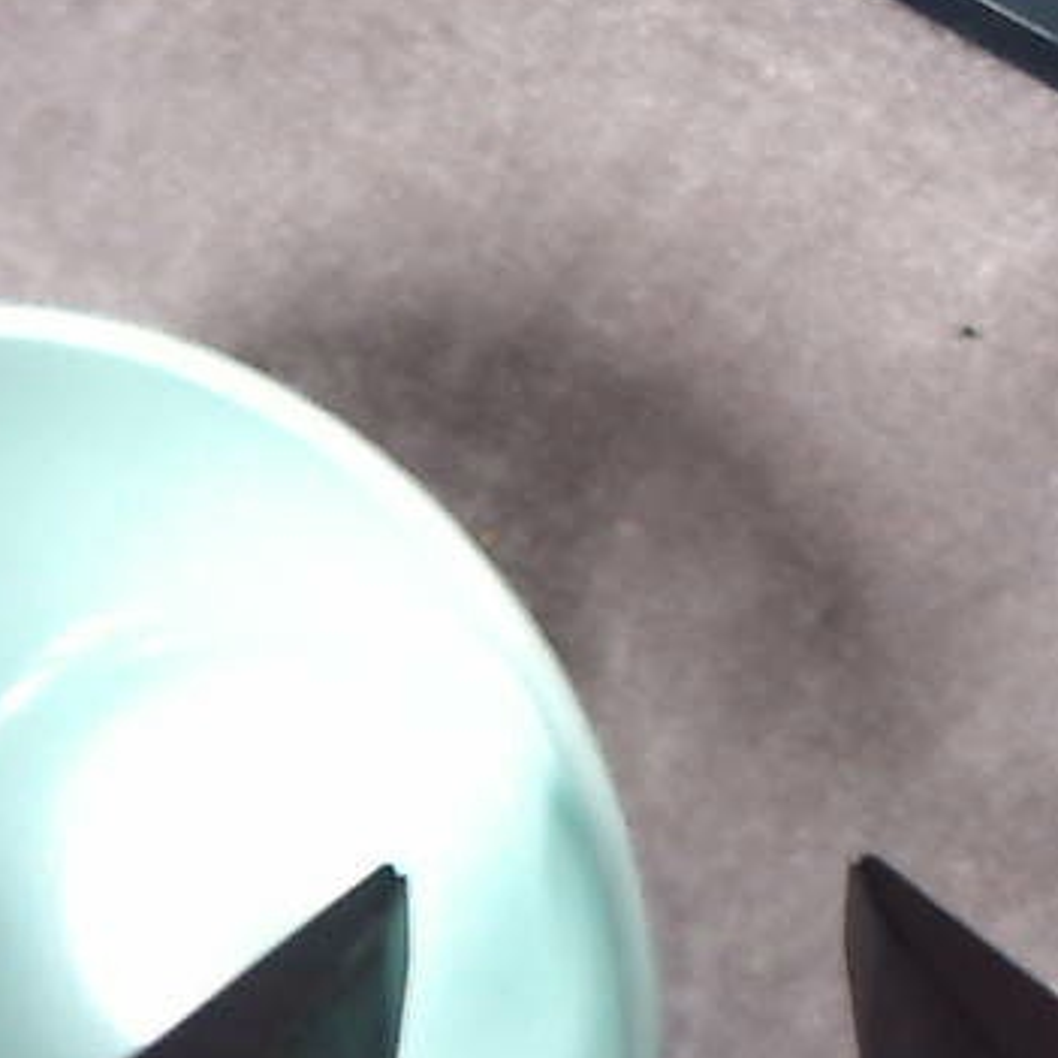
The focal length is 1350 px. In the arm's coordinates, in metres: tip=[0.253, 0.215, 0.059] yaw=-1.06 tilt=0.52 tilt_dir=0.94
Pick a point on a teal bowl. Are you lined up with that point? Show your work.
Teal bowl: pixel (64, 658)
Spot straight below the gripper: (632, 907)
Gap right in the picture ≈ -0.073 m
Gap up in the picture ≈ 0.023 m
Picture right, in the arm's axes = (cos(yaw), sin(yaw)) = (cos(-1.06), sin(-1.06)) = (0.489, -0.872)
Picture up, in the arm's axes = (-sin(yaw), cos(yaw)) = (0.872, 0.489)
Move = gap right × picture right + gap up × picture up = -0.073 × (0.489, -0.872) + 0.023 × (0.872, 0.489) = (-0.016, 0.075) m
New position = tip + move = (0.253, 0.215) + (-0.016, 0.075) = (0.237, 0.290) m
Distance to move = √((-0.016)² + 0.075²) = 0.077 m
Lined up (within 0.02 m)? 0.077 ≥ 0.02, so no
